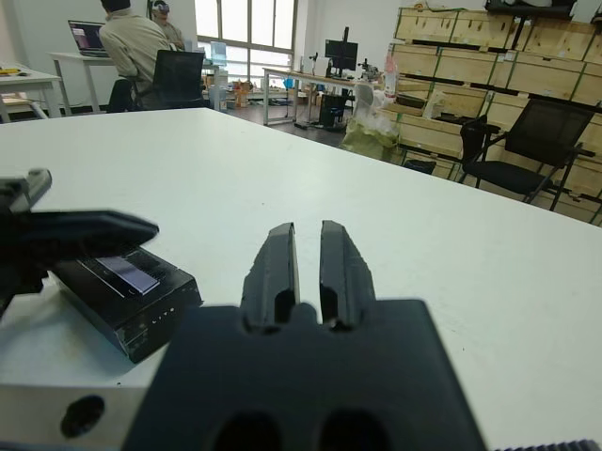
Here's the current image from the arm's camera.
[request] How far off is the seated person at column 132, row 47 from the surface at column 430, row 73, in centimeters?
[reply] 264.3
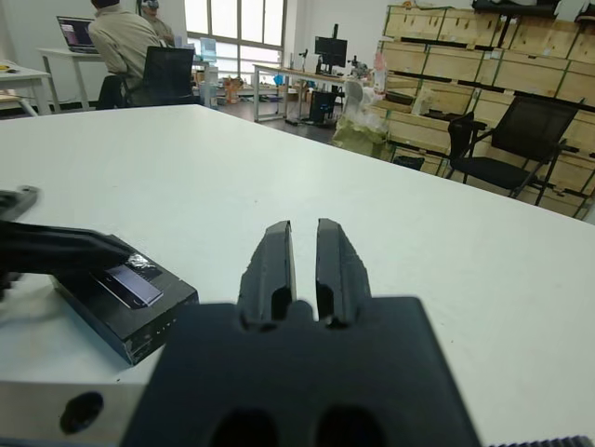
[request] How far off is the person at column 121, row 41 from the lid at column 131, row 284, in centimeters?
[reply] 262.8
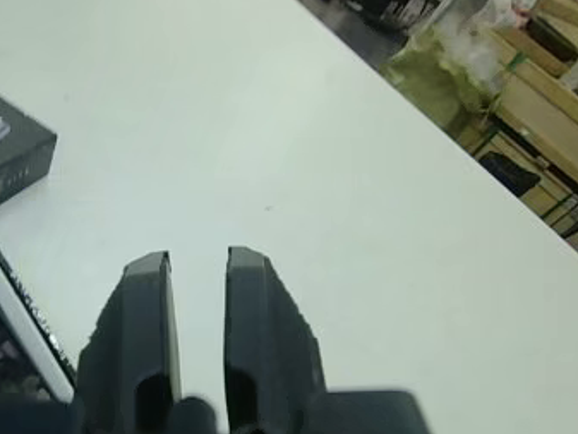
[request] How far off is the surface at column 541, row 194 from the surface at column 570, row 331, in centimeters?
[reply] 252.8
